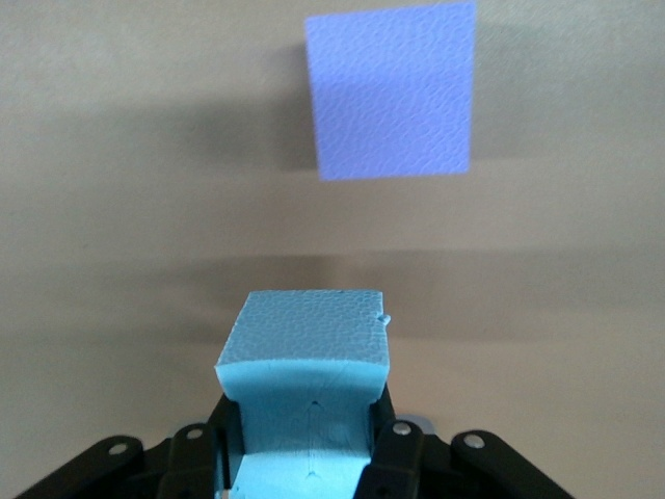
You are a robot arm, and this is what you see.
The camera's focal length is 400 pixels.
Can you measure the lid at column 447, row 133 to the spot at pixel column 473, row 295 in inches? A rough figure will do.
not in view
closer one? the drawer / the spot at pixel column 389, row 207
drawer not visible
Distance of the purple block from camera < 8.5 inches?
yes
